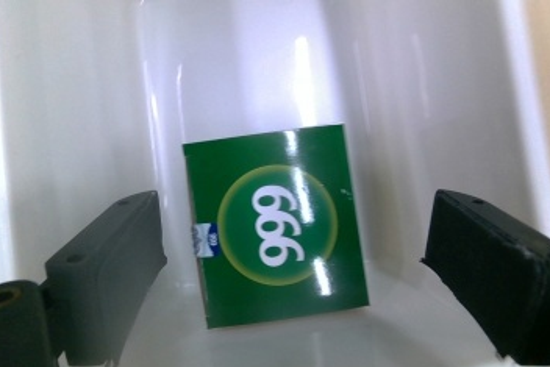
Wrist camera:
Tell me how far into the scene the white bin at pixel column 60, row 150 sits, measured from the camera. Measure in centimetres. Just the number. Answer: 14.0
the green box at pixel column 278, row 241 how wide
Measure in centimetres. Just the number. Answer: 7.2
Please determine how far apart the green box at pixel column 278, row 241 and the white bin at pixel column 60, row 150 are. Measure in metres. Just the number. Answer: 0.100
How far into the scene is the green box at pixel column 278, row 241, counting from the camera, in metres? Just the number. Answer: 0.152
